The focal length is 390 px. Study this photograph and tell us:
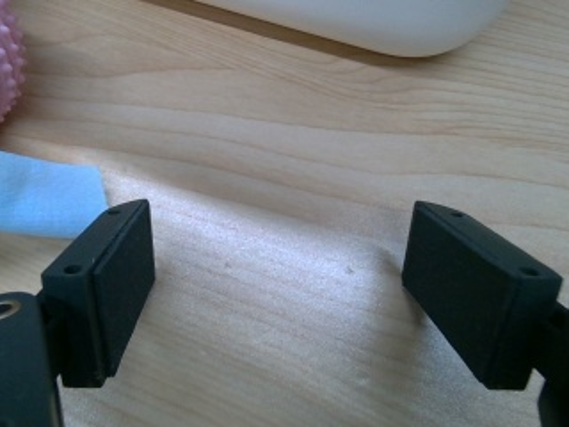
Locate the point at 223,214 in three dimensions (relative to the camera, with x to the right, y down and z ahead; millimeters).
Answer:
(-18, 0, 111)

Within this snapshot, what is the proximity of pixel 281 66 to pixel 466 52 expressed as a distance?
0.07 m

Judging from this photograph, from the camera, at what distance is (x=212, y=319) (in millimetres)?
97

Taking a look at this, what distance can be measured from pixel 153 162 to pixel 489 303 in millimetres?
96

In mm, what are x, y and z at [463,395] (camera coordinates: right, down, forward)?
(41, 42, 93)

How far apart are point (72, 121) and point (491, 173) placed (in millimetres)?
137

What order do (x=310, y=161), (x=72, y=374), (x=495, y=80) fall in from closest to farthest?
(x=72, y=374), (x=310, y=161), (x=495, y=80)

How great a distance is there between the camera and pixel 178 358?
9.2cm

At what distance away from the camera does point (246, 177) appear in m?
0.12

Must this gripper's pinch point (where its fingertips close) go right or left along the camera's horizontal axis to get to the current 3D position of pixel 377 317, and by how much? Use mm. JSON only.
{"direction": "right", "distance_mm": 25}

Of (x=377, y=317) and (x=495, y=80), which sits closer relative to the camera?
(x=377, y=317)

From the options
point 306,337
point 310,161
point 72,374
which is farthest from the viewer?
point 310,161

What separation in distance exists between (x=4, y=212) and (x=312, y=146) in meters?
0.09

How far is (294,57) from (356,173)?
0.180ft

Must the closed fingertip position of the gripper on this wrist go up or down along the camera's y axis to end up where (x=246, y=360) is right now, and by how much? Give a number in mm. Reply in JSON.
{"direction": "down", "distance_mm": 29}

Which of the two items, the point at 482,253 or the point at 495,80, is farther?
the point at 495,80

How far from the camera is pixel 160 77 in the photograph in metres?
0.14

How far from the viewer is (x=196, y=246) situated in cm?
10.6

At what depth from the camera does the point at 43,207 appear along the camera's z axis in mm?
94

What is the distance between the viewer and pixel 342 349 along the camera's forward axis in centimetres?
9.6

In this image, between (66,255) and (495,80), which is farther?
(495,80)

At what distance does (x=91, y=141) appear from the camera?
0.12 meters

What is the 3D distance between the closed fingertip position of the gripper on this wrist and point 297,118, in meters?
0.04

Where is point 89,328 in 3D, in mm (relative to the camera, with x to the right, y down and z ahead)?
(-33, 19, 62)

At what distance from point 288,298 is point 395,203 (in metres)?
0.04

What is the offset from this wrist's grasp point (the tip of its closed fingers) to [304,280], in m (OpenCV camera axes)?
(0.007, 0.011, -0.009)

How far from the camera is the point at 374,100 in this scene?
138 mm
